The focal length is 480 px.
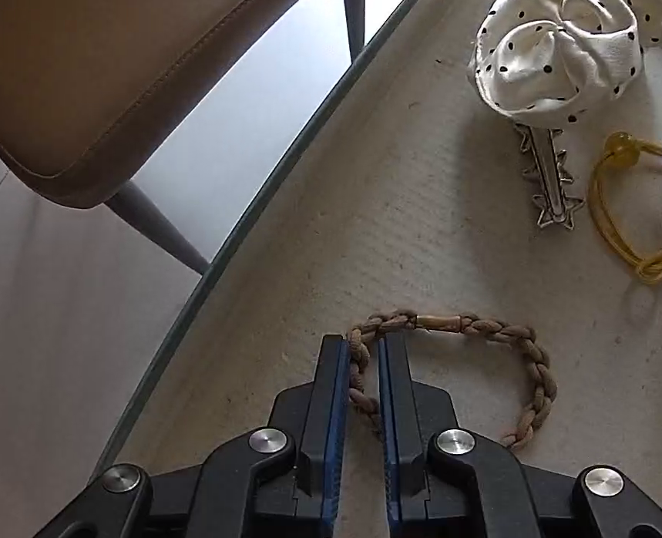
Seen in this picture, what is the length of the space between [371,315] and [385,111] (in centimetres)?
6.8

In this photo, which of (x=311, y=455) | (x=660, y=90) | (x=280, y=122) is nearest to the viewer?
(x=311, y=455)

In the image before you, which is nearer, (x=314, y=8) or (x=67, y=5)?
(x=67, y=5)

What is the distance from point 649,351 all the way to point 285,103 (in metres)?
0.76

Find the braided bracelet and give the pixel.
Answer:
(484,363)

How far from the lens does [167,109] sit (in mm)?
334

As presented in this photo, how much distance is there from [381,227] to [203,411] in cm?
7.8

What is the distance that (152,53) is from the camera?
12.55 inches

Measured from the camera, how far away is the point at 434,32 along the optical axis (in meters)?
0.16

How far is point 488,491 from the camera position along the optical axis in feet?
0.22

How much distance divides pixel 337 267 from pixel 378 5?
0.90m

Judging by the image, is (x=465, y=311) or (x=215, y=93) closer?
(x=465, y=311)

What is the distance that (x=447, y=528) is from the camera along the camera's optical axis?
0.230 feet

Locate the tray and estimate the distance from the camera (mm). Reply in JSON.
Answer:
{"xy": [284, 192], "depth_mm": 122}

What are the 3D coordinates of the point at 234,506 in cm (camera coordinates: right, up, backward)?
(-1.5, -3.7, -6.7)

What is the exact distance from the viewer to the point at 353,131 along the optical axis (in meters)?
0.14

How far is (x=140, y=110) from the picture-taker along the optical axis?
320 mm

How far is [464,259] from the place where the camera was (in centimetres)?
14.1

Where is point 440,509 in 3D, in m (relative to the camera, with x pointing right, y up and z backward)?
(0.018, -0.041, -0.071)
